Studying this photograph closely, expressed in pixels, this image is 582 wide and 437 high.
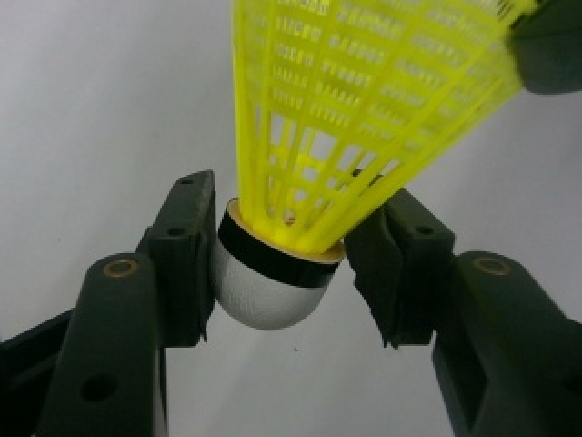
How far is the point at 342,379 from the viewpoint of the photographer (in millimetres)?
175

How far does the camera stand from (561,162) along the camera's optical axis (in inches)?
7.85

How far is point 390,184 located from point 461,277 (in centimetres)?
2.3

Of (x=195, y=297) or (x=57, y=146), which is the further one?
(x=57, y=146)

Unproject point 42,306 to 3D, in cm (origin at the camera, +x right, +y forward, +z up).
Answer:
(-10.2, 15.3, -3.6)

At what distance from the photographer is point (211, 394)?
164mm

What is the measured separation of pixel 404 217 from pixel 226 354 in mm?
110

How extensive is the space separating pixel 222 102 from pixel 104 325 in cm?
13.1

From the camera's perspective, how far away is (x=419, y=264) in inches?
3.20

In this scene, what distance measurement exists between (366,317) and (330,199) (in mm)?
117

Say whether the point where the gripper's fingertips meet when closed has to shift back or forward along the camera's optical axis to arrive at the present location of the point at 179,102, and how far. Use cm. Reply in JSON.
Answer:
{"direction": "forward", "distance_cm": 6.0}

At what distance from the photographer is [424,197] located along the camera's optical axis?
0.186 m

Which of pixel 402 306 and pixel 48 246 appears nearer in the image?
pixel 402 306

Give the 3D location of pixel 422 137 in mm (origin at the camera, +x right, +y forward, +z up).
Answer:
(21, 65, 13)

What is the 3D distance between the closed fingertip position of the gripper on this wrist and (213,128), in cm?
7.6

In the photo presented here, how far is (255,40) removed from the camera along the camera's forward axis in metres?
0.062

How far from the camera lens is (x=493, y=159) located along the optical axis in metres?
0.193

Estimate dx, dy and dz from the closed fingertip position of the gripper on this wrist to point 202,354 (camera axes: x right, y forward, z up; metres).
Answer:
(-0.032, 0.057, -0.062)

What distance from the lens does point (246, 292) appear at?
81 millimetres

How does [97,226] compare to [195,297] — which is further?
[97,226]

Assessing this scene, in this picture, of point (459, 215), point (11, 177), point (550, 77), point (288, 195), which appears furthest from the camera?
point (459, 215)

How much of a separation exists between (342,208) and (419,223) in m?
0.022

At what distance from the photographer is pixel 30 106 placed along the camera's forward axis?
0.511 feet

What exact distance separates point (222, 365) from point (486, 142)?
0.157m

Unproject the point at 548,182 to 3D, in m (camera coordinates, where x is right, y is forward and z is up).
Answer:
(0.121, 0.198, 0.017)

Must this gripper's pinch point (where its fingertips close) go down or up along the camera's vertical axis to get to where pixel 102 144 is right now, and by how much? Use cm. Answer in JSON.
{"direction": "up", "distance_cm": 2.7}

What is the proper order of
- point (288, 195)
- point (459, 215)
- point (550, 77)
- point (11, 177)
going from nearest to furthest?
1. point (550, 77)
2. point (288, 195)
3. point (11, 177)
4. point (459, 215)
